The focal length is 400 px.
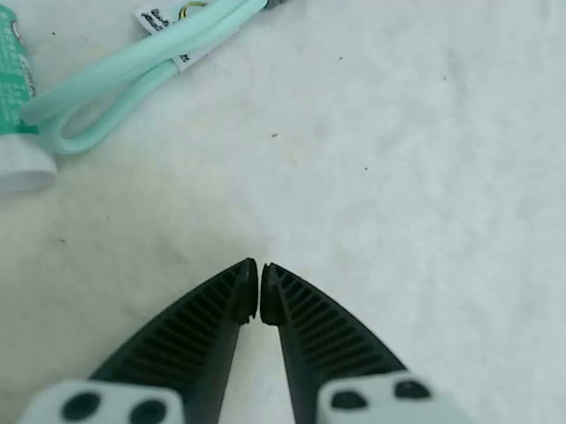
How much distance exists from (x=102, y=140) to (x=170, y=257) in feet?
0.181

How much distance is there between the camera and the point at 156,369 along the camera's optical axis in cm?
8.5

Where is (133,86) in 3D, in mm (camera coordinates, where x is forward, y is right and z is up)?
(156, -62, 49)

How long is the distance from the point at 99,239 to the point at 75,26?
8.8 centimetres

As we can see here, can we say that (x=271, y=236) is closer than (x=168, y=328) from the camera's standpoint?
No

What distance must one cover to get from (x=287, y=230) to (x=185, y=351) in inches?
3.40

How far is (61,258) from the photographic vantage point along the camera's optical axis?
15.5cm

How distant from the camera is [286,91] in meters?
0.177

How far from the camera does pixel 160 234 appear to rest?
0.161 meters

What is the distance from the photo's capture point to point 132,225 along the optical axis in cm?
16.0

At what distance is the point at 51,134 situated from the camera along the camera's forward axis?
0.141m

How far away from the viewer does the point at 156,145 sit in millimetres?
168

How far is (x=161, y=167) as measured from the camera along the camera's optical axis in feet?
0.551

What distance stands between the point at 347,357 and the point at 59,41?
6.46 inches

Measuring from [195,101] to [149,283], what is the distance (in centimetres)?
7.9

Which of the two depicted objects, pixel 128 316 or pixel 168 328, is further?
pixel 128 316

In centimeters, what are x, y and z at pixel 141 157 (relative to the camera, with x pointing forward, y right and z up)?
(16.7, -6.2, 2.3)

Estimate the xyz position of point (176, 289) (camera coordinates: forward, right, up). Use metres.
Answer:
(0.159, -0.046, -0.031)

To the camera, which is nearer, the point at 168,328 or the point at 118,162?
the point at 168,328

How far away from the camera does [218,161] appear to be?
0.170 meters

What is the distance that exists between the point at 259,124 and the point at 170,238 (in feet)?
0.203
